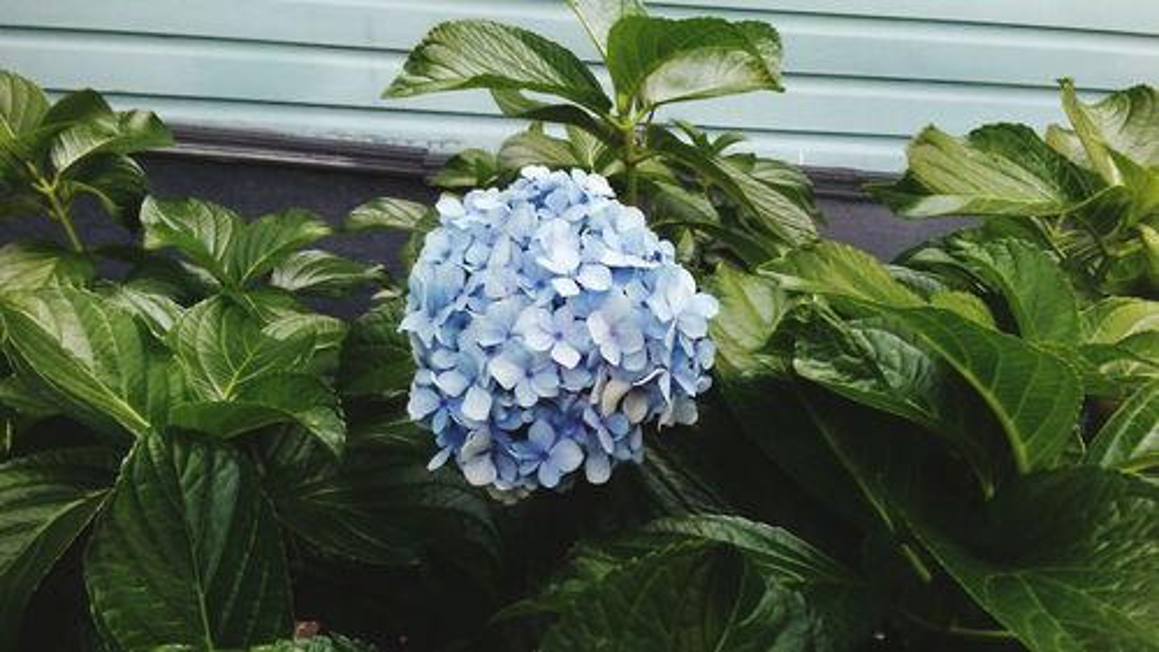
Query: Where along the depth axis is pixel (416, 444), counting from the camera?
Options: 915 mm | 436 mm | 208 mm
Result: 915 mm
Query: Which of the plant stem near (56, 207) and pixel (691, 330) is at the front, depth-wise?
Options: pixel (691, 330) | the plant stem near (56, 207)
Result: pixel (691, 330)
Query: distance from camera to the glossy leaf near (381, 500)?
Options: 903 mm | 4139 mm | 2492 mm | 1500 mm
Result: 903 mm
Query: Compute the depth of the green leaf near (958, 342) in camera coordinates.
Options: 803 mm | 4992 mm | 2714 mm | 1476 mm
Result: 803 mm
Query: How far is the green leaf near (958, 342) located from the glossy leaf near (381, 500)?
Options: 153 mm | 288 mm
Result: 288 mm
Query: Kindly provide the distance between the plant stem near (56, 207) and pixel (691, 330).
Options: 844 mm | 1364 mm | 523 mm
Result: 523 mm
